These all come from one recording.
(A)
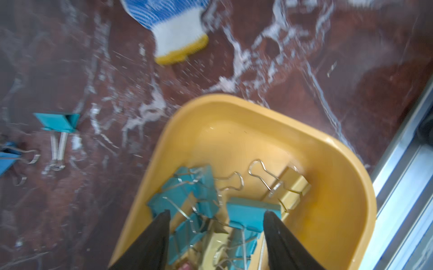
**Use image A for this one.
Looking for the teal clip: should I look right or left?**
Left.

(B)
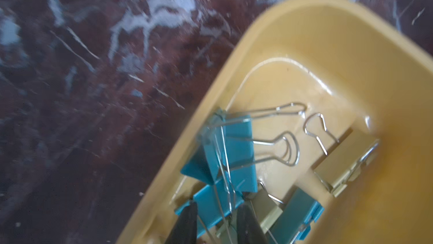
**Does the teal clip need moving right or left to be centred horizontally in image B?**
Left.

